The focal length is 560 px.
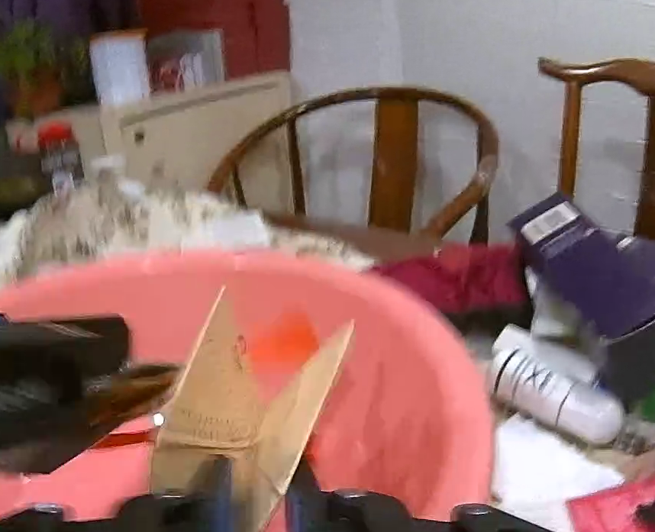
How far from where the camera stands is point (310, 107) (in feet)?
4.711

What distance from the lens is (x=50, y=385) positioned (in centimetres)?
9.5

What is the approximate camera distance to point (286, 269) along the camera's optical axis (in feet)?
1.235

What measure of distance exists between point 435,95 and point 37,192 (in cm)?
91.8

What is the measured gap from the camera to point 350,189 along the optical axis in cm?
162.4

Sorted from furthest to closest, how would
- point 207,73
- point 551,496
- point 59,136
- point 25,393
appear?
1. point 207,73
2. point 59,136
3. point 551,496
4. point 25,393

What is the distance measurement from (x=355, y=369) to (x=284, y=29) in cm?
143.8

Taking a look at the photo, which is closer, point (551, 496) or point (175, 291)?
point (551, 496)

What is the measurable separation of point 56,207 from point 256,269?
0.292 meters

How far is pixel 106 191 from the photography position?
643 millimetres

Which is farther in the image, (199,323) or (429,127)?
(429,127)

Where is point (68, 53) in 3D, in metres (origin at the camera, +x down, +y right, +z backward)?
(-0.546, -0.623, -1.255)

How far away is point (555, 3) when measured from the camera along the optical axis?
1.162m

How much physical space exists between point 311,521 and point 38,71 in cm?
138.6

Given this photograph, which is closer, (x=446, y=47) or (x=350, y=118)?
(x=446, y=47)

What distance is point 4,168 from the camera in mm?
1017

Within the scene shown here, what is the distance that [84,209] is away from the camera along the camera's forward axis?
597 mm

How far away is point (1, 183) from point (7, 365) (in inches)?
43.35

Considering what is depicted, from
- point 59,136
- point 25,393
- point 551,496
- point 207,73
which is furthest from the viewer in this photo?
point 207,73

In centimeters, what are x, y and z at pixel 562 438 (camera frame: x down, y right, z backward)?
(10.7, 15.5, -33.8)

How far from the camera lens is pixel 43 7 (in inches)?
55.46

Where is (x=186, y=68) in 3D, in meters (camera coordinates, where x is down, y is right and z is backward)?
(-0.474, -0.320, -1.273)

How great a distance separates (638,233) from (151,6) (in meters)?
1.266
